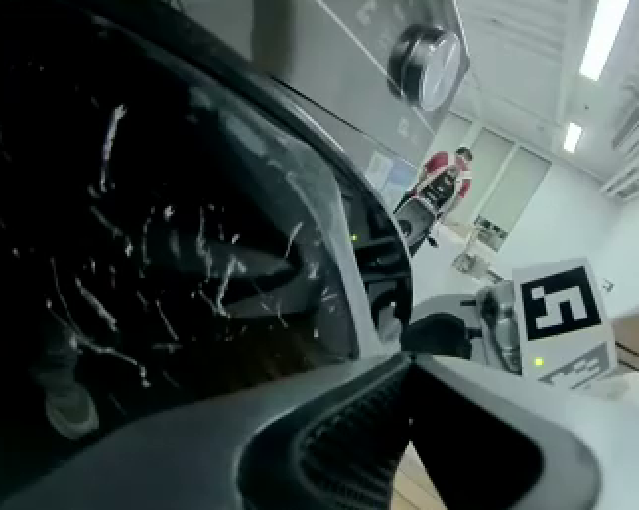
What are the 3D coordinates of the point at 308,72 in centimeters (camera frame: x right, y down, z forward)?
(-0.9, -9.1, 13.7)

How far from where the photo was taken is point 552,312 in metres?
0.163

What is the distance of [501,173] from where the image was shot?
447.3 centimetres

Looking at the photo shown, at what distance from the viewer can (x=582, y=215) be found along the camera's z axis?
3673 mm

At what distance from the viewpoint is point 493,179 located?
4573mm

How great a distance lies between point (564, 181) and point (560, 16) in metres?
3.302

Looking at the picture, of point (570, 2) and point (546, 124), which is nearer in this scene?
point (570, 2)

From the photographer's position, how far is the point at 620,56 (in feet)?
4.300

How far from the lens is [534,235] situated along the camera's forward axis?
4193 millimetres

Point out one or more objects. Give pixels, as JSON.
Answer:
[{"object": "door glass", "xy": [104, 243]}]

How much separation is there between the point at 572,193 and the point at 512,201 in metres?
1.067

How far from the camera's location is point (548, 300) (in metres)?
0.171

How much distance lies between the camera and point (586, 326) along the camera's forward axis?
14.0 centimetres

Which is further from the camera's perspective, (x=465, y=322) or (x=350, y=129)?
(x=465, y=322)

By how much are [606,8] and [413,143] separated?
6.915 ft

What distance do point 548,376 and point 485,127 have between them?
5794mm

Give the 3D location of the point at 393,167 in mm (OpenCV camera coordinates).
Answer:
(65, -79, 257)

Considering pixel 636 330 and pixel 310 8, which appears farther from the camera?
pixel 636 330
